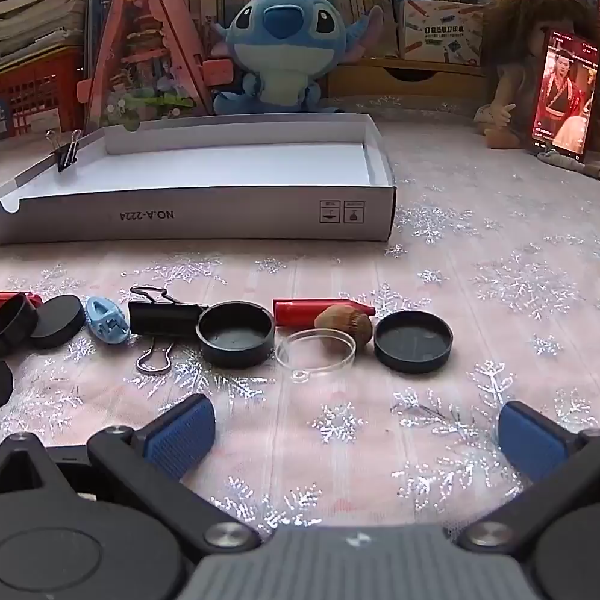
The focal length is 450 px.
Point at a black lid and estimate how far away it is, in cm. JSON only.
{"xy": [414, 341], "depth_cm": 18.8}
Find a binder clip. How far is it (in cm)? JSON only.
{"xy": [173, 320], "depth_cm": 17.9}
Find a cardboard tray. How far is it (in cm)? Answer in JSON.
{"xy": [260, 170], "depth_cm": 36.9}
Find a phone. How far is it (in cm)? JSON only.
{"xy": [568, 81], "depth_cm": 45.8}
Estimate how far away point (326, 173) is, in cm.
36.9
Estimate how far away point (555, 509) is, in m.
0.061
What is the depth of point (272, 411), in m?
0.157
